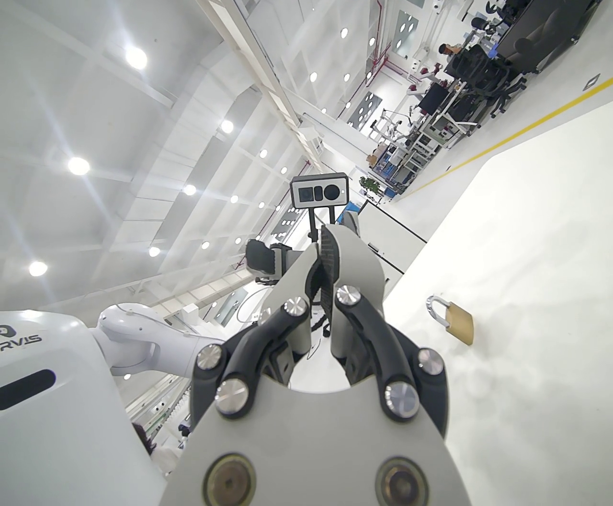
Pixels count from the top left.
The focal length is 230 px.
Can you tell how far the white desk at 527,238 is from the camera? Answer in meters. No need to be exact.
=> Roughly 0.28 m.
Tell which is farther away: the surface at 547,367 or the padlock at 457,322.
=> The padlock at 457,322 sits farther back.
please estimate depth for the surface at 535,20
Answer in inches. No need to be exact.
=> It's roughly 92 in from the lens.
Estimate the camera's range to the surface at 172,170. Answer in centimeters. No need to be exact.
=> Its depth is about 371 cm.
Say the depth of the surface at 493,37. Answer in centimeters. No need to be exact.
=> It's 321 cm away.
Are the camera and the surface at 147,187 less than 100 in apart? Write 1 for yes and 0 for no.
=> 0
